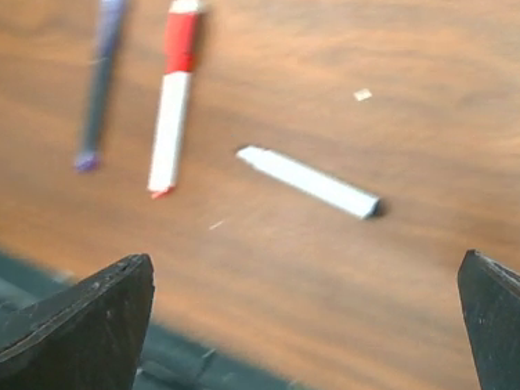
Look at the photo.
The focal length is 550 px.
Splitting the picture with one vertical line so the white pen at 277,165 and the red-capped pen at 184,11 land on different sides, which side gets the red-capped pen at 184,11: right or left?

left

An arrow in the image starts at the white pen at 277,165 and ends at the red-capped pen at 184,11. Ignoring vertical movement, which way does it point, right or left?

left

